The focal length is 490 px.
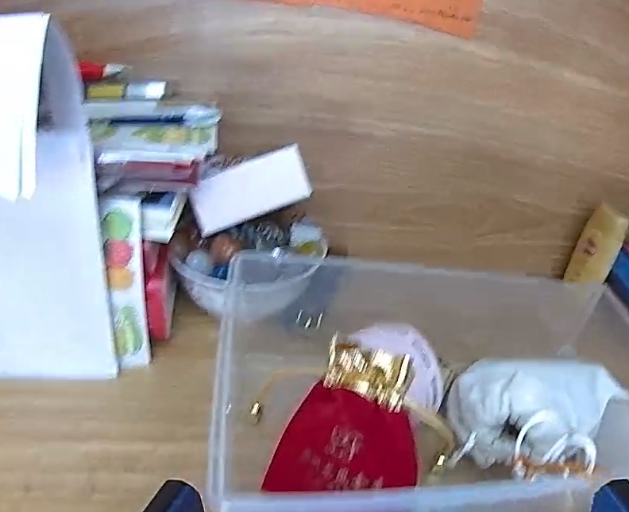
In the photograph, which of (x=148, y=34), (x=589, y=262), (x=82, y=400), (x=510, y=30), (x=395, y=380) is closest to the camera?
(x=395, y=380)

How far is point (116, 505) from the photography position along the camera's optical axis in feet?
0.68

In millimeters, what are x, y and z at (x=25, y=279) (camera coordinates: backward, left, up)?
(-241, 164, -5)

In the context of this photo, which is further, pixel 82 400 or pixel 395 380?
pixel 82 400

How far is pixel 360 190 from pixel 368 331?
0.16 metres

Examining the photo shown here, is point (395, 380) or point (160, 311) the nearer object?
point (395, 380)

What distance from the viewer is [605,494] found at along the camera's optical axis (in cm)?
8.3

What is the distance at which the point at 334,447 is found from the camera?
202mm

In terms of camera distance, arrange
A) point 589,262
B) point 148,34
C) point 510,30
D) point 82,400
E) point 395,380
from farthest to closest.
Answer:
point 589,262 → point 510,30 → point 148,34 → point 82,400 → point 395,380

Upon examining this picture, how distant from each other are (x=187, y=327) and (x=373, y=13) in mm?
254

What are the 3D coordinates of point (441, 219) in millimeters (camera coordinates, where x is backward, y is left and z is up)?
(-412, -108, 34)

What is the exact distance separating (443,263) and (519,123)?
14.5 centimetres

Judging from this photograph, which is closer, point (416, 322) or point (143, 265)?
point (143, 265)

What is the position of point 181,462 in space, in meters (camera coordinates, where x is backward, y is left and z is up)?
(-0.236, 0.074, -0.105)

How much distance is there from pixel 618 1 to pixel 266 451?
0.43 m

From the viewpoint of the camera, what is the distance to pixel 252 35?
1.038 ft

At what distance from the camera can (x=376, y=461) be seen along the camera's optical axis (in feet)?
0.64

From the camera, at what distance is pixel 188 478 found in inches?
8.99

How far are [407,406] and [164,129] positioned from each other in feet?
0.65

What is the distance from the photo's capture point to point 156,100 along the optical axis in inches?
10.86

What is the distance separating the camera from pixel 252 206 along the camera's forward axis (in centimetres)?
30.1

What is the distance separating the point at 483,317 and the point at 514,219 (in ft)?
0.50

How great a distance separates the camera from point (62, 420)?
0.25 meters
